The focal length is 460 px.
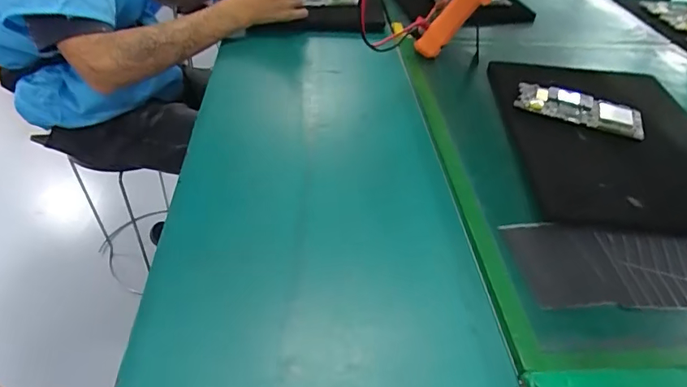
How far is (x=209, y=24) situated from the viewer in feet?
2.230

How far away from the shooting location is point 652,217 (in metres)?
0.443

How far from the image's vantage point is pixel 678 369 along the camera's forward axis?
0.340 metres

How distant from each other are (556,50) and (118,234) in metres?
1.140

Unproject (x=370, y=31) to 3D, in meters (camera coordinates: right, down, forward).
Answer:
(0.042, -0.249, 0.712)

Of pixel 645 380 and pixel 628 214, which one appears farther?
pixel 628 214

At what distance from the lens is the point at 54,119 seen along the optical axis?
79.3cm

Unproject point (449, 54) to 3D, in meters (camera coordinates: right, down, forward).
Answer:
(0.155, -0.204, 0.679)

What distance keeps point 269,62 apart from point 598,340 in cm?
54.2

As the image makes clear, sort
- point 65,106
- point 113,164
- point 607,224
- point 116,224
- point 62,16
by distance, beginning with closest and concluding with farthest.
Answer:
point 607,224, point 62,16, point 65,106, point 113,164, point 116,224

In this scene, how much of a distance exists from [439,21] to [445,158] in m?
0.220

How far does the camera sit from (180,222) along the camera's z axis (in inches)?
37.97

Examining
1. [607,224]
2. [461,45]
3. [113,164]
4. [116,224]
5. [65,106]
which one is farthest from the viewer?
[116,224]

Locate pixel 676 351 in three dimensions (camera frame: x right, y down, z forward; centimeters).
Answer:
(25.2, 11.9, 35.0)

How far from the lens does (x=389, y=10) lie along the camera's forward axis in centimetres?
84.3

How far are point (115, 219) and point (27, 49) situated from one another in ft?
2.126

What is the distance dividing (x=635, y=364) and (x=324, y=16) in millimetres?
615

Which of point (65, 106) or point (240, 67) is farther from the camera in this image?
point (65, 106)

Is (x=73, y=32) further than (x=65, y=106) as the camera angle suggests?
No

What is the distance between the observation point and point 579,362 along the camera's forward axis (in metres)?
0.345

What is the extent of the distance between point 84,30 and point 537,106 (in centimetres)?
59.3

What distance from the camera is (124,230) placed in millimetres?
1256

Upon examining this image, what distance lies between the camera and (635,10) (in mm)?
810
